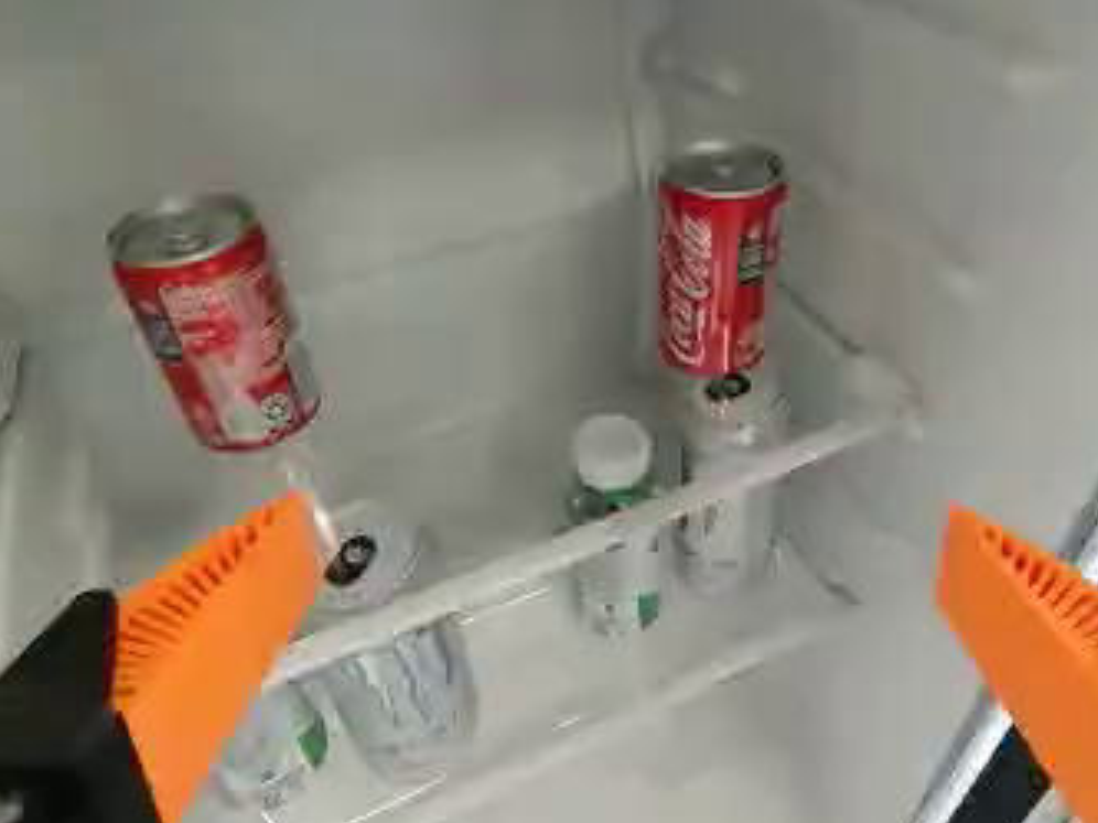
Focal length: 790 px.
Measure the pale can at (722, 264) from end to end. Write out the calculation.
True size ≈ 11.0 cm
Edges: (722, 143), (722, 375)
Apparent size = 375 - 143 = 232 px
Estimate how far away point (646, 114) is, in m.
0.521
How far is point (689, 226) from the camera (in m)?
0.343
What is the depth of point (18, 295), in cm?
40.8
